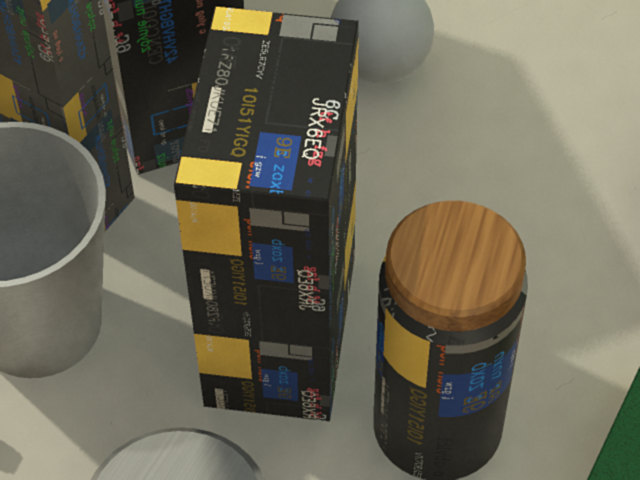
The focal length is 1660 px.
Comparing the ball at (389, 36) with the box at (270, 209), the nearer to the camera is the box.
Comparing the jar at (447, 338) with the spot at (576, 205), the nearer to the camera is the jar at (447, 338).
Comparing the spot at (130, 424) with the spot at (478, 234), the nearer to the camera is the spot at (478, 234).
